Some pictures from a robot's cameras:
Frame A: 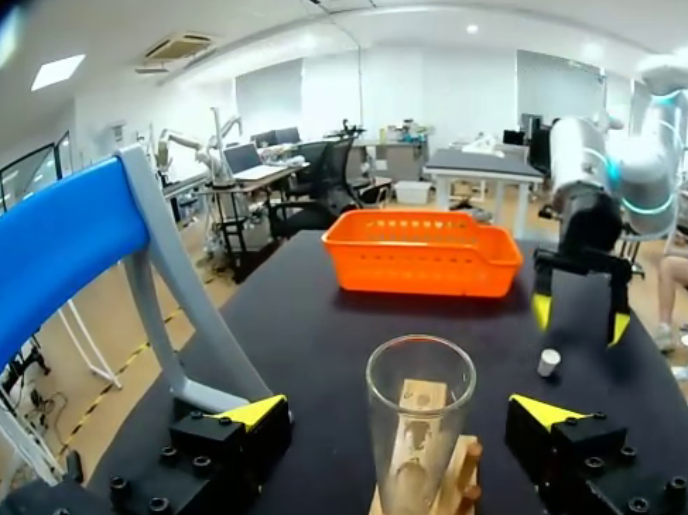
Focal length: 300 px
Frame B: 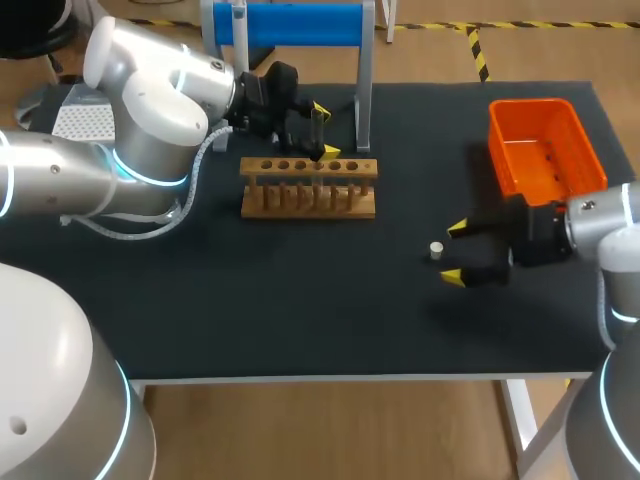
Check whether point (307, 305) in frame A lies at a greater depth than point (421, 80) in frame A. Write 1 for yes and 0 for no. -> 0
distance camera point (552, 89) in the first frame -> 3.55m
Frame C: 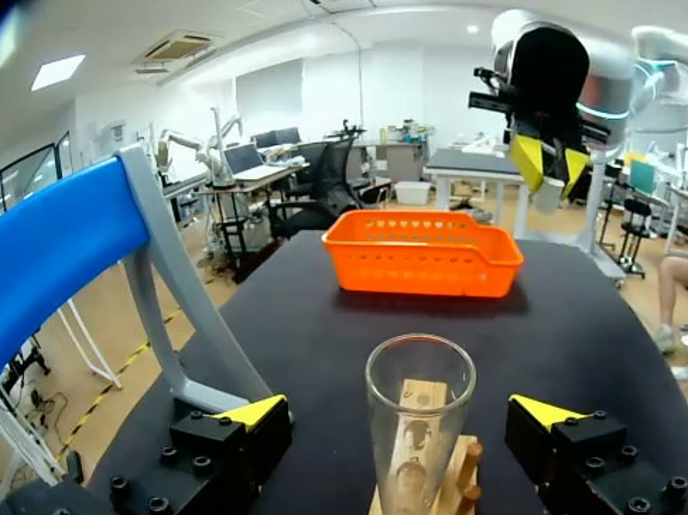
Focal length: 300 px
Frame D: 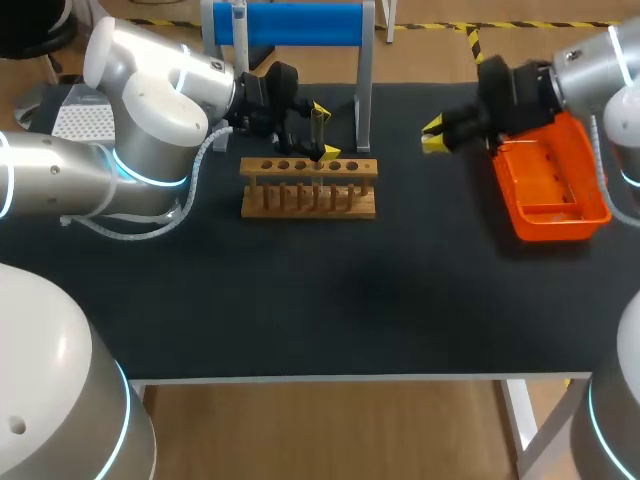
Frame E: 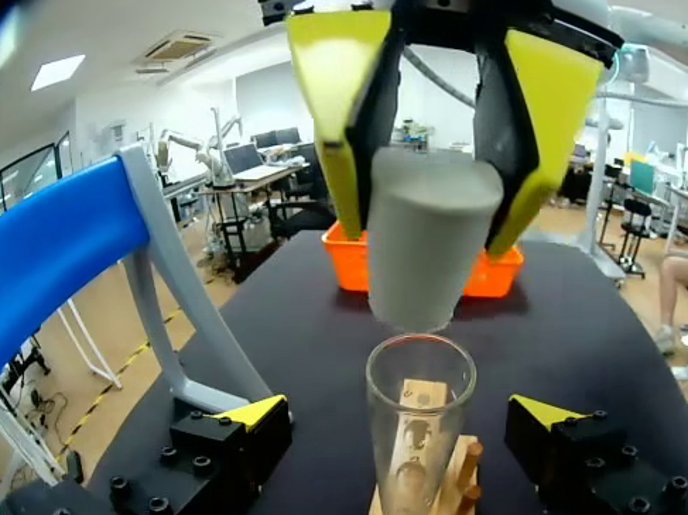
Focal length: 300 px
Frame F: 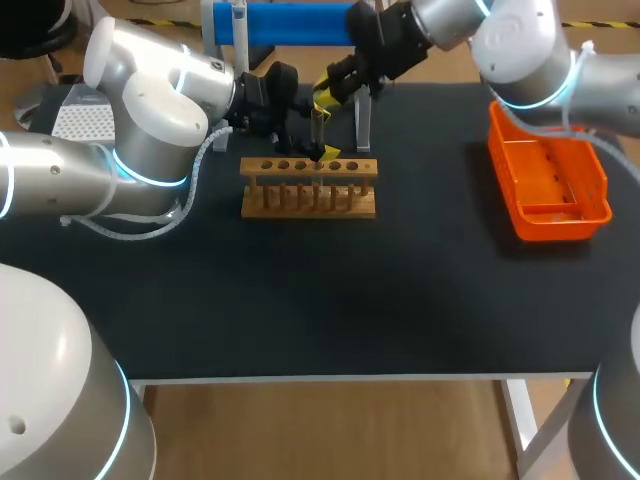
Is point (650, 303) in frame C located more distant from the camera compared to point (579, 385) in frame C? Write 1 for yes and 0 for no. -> 1
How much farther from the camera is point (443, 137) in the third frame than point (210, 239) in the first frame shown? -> 1.61m
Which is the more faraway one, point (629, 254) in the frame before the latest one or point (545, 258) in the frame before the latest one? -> Point (629, 254) in the frame before the latest one
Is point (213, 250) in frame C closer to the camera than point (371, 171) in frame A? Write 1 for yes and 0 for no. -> 1
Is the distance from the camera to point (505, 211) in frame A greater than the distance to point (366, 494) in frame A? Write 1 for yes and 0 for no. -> 1
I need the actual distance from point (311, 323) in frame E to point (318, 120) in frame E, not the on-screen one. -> 0.36m
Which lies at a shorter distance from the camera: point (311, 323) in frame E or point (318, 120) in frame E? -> Point (318, 120) in frame E
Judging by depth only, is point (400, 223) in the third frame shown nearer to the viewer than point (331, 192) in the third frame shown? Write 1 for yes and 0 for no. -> 1
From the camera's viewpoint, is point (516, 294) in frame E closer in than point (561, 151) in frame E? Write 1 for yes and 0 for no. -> 0
